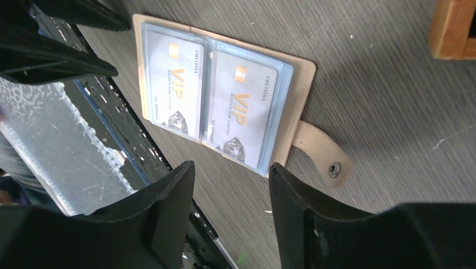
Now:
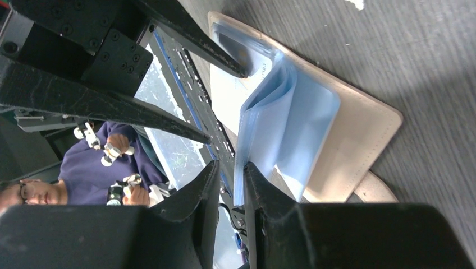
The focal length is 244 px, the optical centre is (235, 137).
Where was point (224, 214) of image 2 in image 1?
hidden
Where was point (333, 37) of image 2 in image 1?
[241, 20]
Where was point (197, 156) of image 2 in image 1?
[118, 178]
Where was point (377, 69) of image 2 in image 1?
[275, 37]
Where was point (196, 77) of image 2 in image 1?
[111, 87]
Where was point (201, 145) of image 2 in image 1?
[123, 162]
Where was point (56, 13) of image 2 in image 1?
out of view
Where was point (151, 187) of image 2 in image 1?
hidden
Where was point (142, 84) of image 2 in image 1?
[33, 116]
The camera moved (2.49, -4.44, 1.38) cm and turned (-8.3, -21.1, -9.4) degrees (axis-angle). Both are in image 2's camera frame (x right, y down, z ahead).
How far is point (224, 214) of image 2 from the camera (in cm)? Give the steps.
In image 1: hidden, so can't triangulate
Depth by eye ≈ 41.0 cm
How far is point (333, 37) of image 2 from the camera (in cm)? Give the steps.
In image 1: (241, 20)
Lens distortion: small
Without the rotation = (241, 20) rotated by (8.3, 21.1, 9.4) degrees = (368, -31)
Parallax in y = -31 - 37 = -68 px
Pixels from centre = -31 - 137 = -168 px
Depth = (focal length * move down - pixels from centre * move ahead) / parallax = (244 * (-4.44) - (-168) * 1.38) / (-68) = (-1083.36 - (-231.84)) / (-68) = -851.52 / (-68) = 12.5 cm
